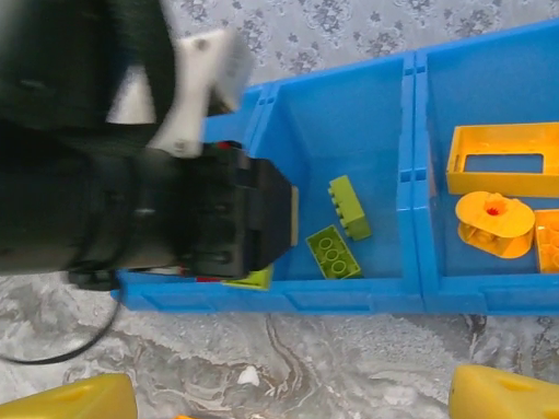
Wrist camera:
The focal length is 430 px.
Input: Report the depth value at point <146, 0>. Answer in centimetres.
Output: roughly 11.7 cm
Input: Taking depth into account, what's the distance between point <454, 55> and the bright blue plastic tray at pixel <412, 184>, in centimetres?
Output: roughly 16.6 cm
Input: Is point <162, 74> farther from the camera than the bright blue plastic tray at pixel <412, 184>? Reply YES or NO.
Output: NO
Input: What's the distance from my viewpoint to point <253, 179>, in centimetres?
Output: roughly 21.4 cm
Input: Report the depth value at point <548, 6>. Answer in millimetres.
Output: roughly 501 mm
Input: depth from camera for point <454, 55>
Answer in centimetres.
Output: roughly 39.4 cm
